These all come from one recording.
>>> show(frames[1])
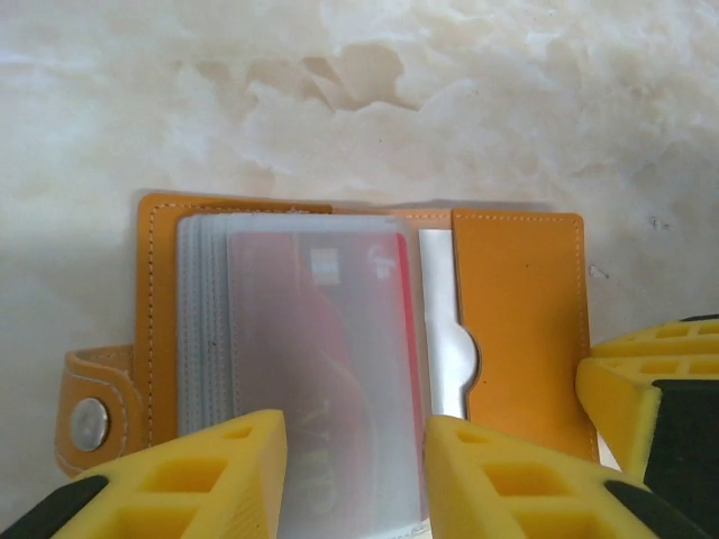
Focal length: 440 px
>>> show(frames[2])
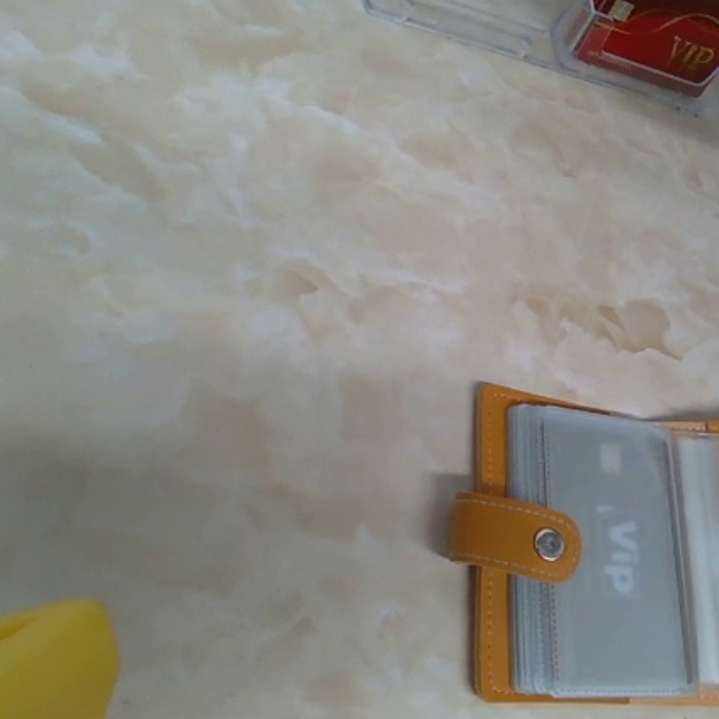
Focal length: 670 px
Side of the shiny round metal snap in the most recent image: right.
